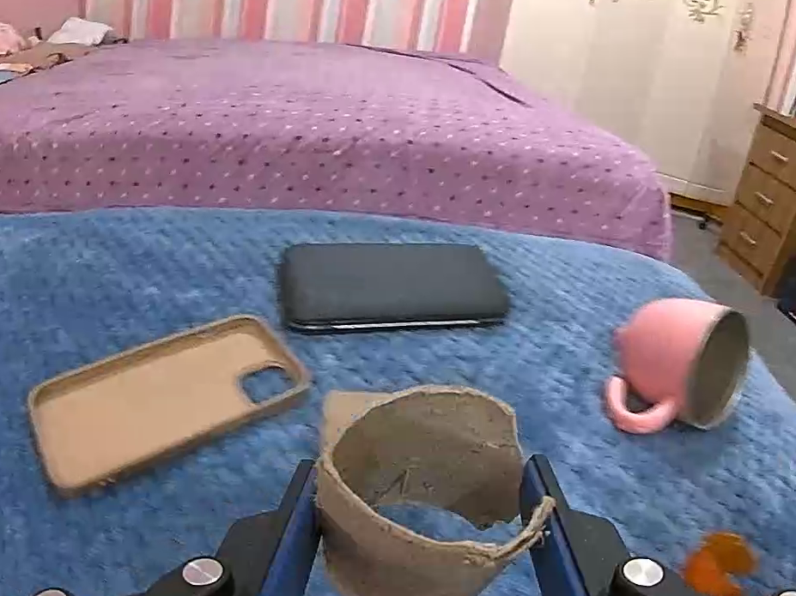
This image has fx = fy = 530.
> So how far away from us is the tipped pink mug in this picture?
about 28.0 centimetres
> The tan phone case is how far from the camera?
about 25.0 centimetres
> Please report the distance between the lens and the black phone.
about 34.3 centimetres
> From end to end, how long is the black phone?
about 15.7 centimetres
